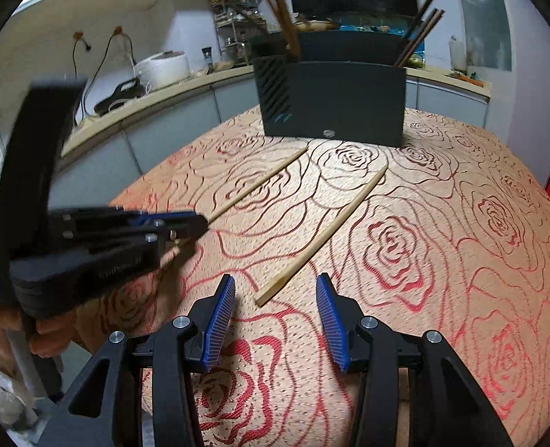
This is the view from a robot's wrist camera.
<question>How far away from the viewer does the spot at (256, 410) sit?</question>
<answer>7.9 centimeters</answer>
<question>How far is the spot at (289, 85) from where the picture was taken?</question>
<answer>26.4 centimeters</answer>
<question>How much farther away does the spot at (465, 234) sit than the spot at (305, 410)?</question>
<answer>6.1 centimeters</answer>
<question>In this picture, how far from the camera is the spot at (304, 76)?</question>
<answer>24.7 centimeters</answer>
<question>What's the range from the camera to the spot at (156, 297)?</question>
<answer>13.5 centimeters</answer>
